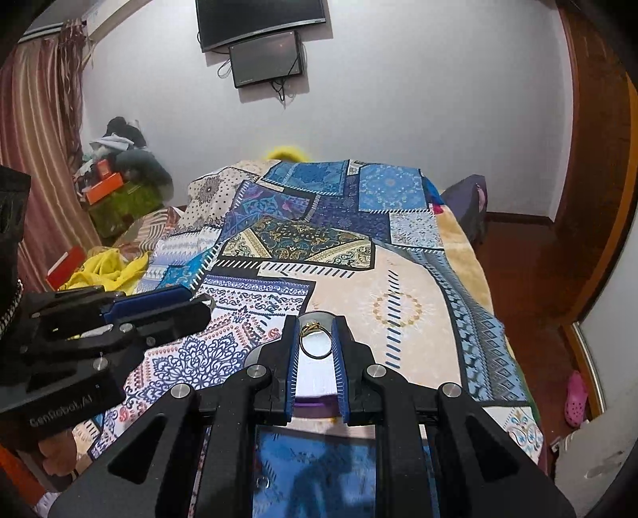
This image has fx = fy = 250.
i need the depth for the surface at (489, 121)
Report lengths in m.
1.015 m
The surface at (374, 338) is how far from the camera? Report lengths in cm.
22.8 cm
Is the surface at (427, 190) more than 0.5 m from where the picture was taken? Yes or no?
yes
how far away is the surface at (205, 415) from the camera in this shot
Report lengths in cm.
6.1 cm
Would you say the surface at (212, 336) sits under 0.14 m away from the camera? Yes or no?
no
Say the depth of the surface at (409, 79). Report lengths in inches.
39.1 in
